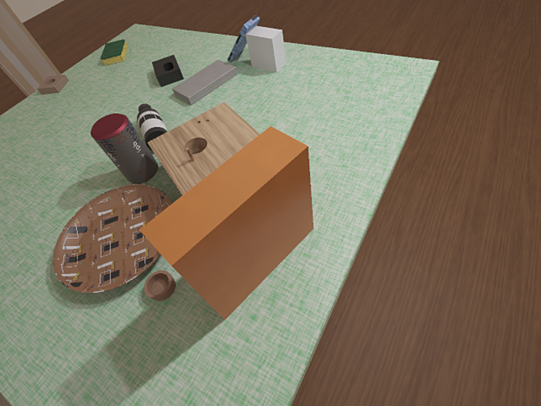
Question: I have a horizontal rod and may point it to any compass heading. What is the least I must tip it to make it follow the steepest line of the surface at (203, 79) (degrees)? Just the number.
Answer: 0

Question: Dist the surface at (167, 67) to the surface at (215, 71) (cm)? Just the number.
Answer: 15.3

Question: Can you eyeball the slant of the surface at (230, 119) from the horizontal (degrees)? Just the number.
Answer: 0

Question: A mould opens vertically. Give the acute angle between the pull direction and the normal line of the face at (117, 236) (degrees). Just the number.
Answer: 0

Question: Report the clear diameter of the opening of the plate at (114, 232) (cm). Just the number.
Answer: 19.9

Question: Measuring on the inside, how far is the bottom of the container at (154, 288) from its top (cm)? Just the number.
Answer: 1.3

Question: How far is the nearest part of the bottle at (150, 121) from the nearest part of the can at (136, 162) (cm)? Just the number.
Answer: 1.4

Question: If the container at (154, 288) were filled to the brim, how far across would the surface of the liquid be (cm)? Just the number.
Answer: 3.2

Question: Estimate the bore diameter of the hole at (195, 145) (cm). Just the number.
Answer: 4.1

